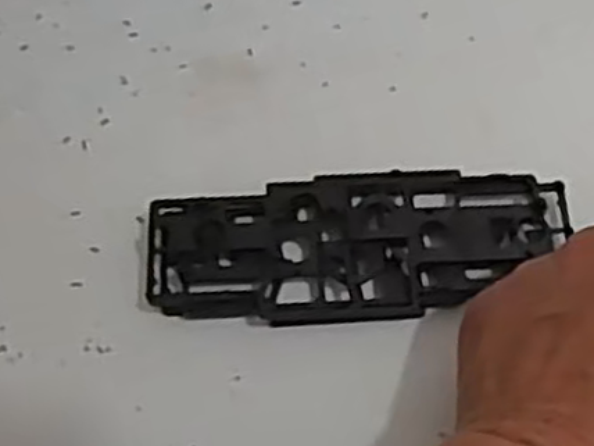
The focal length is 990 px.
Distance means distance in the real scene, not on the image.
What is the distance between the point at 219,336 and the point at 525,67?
141 millimetres

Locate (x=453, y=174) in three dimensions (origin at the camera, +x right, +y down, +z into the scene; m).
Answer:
(0.050, -0.016, 0.316)

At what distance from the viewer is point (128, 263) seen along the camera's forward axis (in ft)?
1.029

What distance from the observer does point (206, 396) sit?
0.972 feet

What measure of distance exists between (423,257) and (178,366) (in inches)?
3.18

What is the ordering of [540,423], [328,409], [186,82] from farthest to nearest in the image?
[186,82] → [328,409] → [540,423]

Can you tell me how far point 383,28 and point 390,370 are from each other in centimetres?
12.5

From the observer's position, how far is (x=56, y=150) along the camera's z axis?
332 millimetres

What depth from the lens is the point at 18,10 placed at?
0.358 metres

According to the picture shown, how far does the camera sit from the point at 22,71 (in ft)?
1.139

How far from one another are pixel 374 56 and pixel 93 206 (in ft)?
0.354

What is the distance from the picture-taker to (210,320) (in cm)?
30.6

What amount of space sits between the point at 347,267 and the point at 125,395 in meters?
0.076

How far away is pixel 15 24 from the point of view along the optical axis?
0.355m

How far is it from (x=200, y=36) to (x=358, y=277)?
4.23 inches

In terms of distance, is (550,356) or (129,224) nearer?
(550,356)

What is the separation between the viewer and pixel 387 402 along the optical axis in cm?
29.4

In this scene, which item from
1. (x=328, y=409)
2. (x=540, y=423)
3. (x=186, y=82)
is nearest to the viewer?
(x=540, y=423)

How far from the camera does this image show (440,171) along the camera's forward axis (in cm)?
31.7

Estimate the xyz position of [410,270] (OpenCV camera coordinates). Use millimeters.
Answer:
(35, 15, 304)

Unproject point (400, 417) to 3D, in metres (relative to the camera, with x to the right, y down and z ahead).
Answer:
(0.031, 0.057, 0.292)

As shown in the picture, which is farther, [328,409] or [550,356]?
[328,409]
